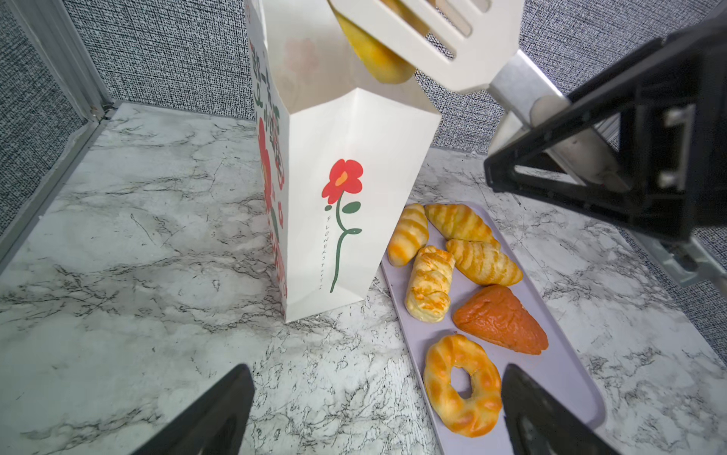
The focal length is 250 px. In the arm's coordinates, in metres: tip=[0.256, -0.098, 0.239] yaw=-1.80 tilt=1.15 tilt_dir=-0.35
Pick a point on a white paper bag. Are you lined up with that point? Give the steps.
White paper bag: at (347, 130)
Going straight down, the gripper lands at: (314, 424)
Offset right in the image ≈ -0.019 m, after correcting for the viewing angle (in raw pixels, the point is right of the landing spot)
Offset up in the image ≈ 0.130 m
Image right, in the arm's axes = (cos(yaw), sin(yaw)) = (cos(-1.80), sin(-1.80)) = (-0.227, -0.974)
Image up, in the arm's axes = (-sin(yaw), cos(yaw)) = (0.974, -0.227)
Move = offset right * image right + offset up * image up = -0.019 * (-0.227, -0.974) + 0.130 * (0.974, -0.227) = (0.131, -0.011) m
Goal = tip + move = (0.256, -0.098) + (0.131, -0.011) = (0.387, -0.109) m
Length of the move = sqrt(0.131^2 + (-0.011)^2) = 0.131 m
Lined up (within 0.02 m)? 0.131 >= 0.02, so no
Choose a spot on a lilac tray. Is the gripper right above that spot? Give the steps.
Lilac tray: at (556, 368)
Going straight down, the gripper lands at: (314, 424)
Offset right in the image ≈ 0.352 m
Offset up in the image ≈ 0.067 m
Image right, in the arm's axes = (cos(yaw), sin(yaw)) = (cos(-1.80), sin(-1.80)) = (-0.227, -0.974)
Image up, in the arm's axes = (-sin(yaw), cos(yaw)) = (0.974, -0.227)
Move = offset right * image right + offset up * image up = 0.352 * (-0.227, -0.974) + 0.067 * (0.974, -0.227) = (-0.015, -0.358) m
Goal = tip + move = (0.256, -0.098) + (-0.015, -0.358) = (0.241, -0.456) m
Length of the move = sqrt((-0.015)^2 + (-0.358)^2) = 0.358 m
Lined up (within 0.02 m)? 0.358 >= 0.02, so no
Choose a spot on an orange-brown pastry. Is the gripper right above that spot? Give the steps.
Orange-brown pastry: at (493, 316)
Going straight down, the gripper lands at: (314, 424)
Offset right in the image ≈ 0.231 m
Offset up in the image ≈ 0.118 m
Image right, in the arm's axes = (cos(yaw), sin(yaw)) = (cos(-1.80), sin(-1.80)) = (-0.227, -0.974)
Image up, in the arm's axes = (-sin(yaw), cos(yaw)) = (0.974, -0.227)
Move = offset right * image right + offset up * image up = 0.231 * (-0.227, -0.974) + 0.118 * (0.974, -0.227) = (0.062, -0.252) m
Goal = tip + move = (0.256, -0.098) + (0.062, -0.252) = (0.318, -0.350) m
Length of the move = sqrt(0.062^2 + (-0.252)^2) = 0.260 m
Lined up (within 0.02 m)? 0.260 >= 0.02, so no
